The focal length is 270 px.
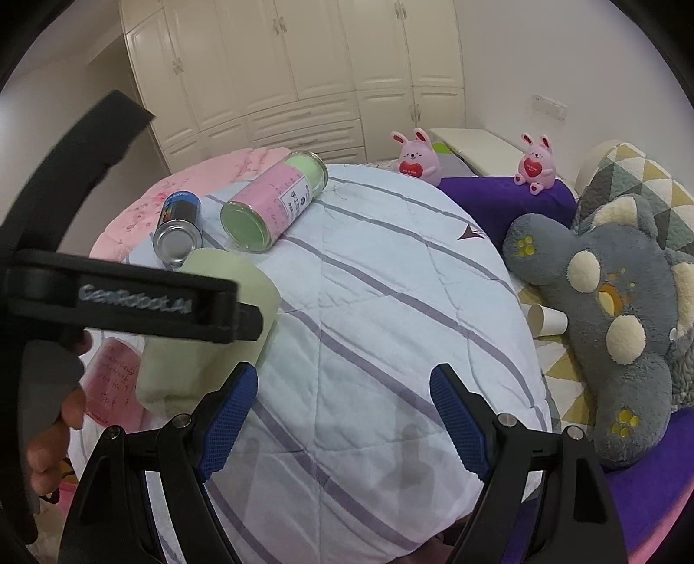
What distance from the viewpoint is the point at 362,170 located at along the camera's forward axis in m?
0.37

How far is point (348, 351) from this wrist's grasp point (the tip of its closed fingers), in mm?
46

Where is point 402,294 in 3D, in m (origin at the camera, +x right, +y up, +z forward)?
(0.046, 0.003, 0.199)

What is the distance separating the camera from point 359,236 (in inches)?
10.19

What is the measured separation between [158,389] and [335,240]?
0.670ft

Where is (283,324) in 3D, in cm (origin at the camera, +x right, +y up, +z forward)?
(-4.5, -2.0, 20.2)

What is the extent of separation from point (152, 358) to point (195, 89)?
214.7 centimetres

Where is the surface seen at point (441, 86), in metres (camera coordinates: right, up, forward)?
(0.707, 1.491, 1.357)

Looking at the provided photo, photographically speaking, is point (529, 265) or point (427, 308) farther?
point (529, 265)

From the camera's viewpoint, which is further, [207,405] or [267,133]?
[267,133]

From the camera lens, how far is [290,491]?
11.7 cm

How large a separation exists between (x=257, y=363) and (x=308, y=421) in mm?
59

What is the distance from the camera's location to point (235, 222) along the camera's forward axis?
0.25 m

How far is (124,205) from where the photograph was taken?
2.10m

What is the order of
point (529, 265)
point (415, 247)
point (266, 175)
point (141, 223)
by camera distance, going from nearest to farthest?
point (415, 247) → point (266, 175) → point (529, 265) → point (141, 223)

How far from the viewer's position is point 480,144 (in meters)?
1.09

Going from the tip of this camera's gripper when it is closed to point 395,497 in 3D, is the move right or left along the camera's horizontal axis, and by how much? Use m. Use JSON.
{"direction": "right", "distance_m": 0.027}

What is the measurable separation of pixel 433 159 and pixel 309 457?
608mm

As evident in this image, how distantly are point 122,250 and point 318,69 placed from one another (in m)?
1.60

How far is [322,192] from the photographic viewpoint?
338 mm

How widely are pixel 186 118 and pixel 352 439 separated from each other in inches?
89.32

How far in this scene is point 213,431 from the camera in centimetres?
7.1

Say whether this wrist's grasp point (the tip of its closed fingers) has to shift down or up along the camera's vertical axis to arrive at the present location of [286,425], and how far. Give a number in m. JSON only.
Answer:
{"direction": "down", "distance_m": 0.040}

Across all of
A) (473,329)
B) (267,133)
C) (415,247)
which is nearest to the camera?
(473,329)

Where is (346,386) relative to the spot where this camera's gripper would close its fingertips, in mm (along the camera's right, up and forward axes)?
(2, -18, 28)

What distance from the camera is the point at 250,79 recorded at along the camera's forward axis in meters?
1.30

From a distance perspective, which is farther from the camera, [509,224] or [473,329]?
[509,224]
